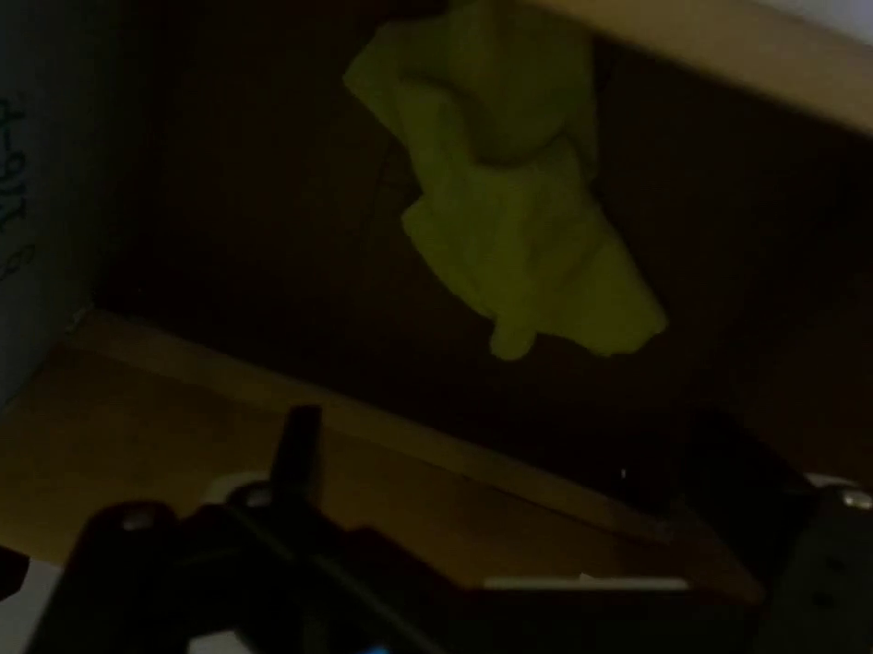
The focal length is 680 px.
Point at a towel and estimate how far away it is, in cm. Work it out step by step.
Pixel: (522, 221)
Opposite edges: (400, 215), (597, 161)
Size in the image = sqrt((597 - 400)^2 + (215 - 161)^2) = 204 px
Actual size ≈ 13.9 cm
Distance from the camera = focal length * actual size / size in the image = 680 * 13.9 / 204 = 46.3 cm
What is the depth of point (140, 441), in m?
0.44
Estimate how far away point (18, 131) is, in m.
0.34
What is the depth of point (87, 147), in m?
0.41
